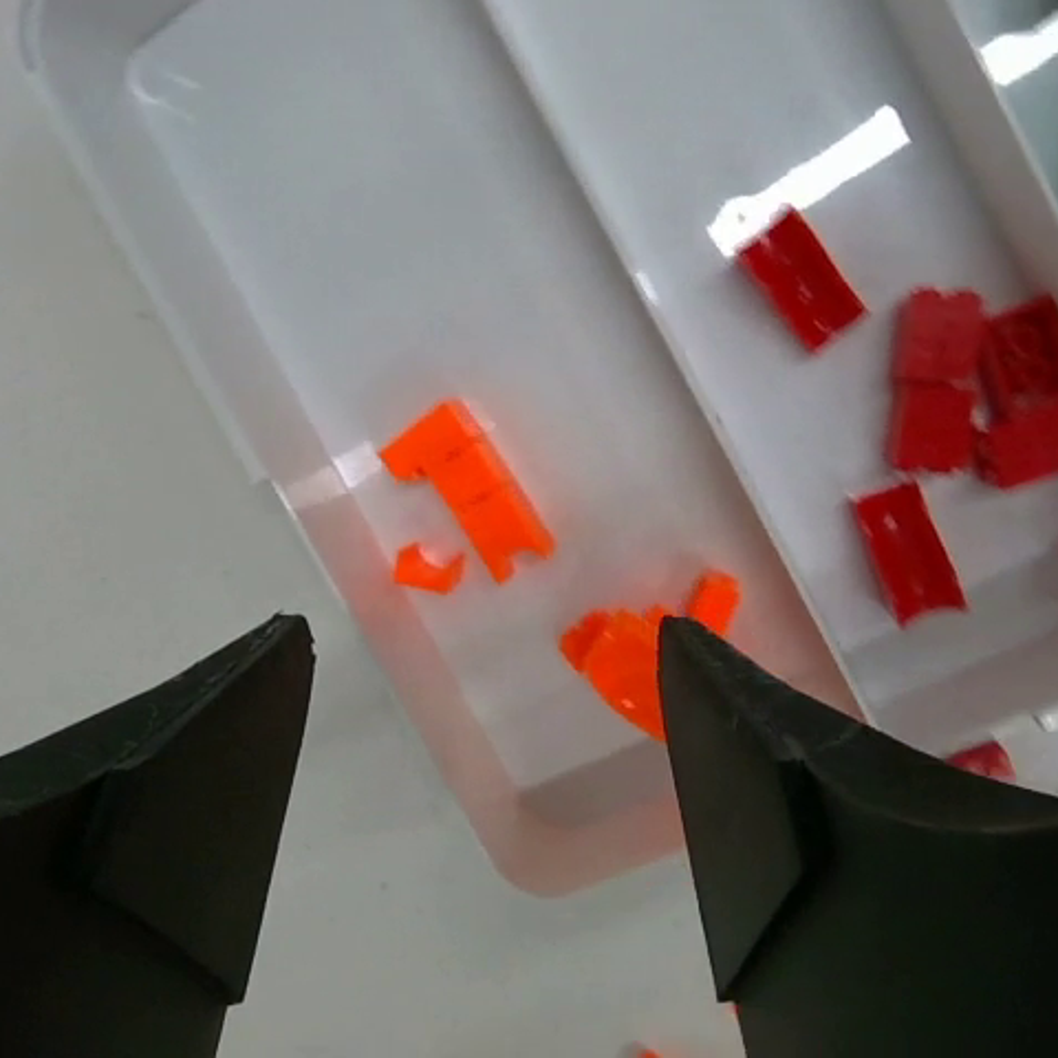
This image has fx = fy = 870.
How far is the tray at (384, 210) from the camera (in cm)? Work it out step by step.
True size ≈ 18.4 cm
Opposite edges: (292, 510), (951, 148)
Size in pixels = √((951 - 292)² + (510 - 148)²) = 752 px
Depth = focal length × true size / size in pixels = 870 × 18.4 / 752 = 21.3 cm
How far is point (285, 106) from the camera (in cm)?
23.5
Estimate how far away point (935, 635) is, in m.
0.223
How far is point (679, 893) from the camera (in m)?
0.254
